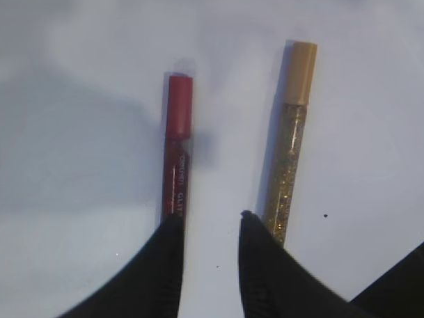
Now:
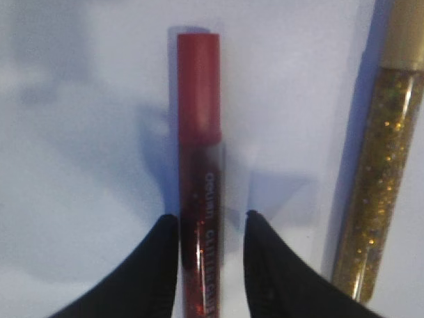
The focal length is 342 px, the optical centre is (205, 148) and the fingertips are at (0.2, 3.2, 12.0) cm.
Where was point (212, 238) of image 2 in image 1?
[182, 198]
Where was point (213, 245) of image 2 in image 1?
[182, 203]
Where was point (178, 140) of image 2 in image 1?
[165, 135]
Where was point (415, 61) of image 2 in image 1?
[300, 100]
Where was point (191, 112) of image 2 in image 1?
[174, 121]
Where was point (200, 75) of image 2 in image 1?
[181, 99]
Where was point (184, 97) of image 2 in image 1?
[171, 111]
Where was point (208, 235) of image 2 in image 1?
[179, 196]
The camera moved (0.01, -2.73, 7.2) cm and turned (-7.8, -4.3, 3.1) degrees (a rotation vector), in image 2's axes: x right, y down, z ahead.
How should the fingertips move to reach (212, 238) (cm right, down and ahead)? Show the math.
Same point in image 1: (182, 198)
Lens distortion: small
With the camera's turn undone = (182, 198) rotated by (7.8, 4.3, -3.1) degrees = (209, 152)
Disparity in y = 152 - 238 = -86 px
Pixels from centre = 152 - 148 = 4 px
Depth = (focal length * move down - pixels from centre * move ahead) / disparity = (342 * (-2.73) - 4 * 7.2) / (-86) = (-933.66 - 28.8) / (-86) = -962.46 / (-86) = 11.2 cm
Right of the camera = (x - centre x) * depth / focal length = (212 - 205) * 11.2 / 342 = 0.2 cm
Down from the camera = (y - centre y) * depth / focal length = (238 - 148) * 11.2 / 342 = 2.9 cm
From the fingertips = (right, down, depth) - fingertips = (0.2, 2.9, 11.2) - (0.2, 3.2, 12.0) = (0.0, -0.3, -0.8) cm
If I closed now, would that point be between the fingertips? yes
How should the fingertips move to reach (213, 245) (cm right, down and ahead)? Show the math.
Same point in image 1: (182, 203)
Lens distortion: small
With the camera's turn undone = (182, 203) rotated by (7.8, 4.3, -3.1) degrees = (210, 156)
Disparity in y = 156 - 245 = -89 px
Pixels from centre = 156 - 148 = 8 px
Depth = (focal length * move down - pixels from centre * move ahead) / disparity = (342 * (-2.73) - 8 * 7.2) / (-89) = (-933.66 - 57.6) / (-89) = -991.26 / (-89) = 11.1 cm
Right of the camera = (x - centre x) * depth / focal length = (213 - 205) * 11.1 / 342 = 0.3 cm
Down from the camera = (y - centre y) * depth / focal length = (245 - 148) * 11.1 / 342 = 3.1 cm
From the fingertips = (right, down, depth) - fingertips = (0.3, 3.1, 11.1) - (0.2, 3.2, 12.0) = (0.1, -0.1, -0.9) cm
If I closed now, would that point be between the fingertips? yes
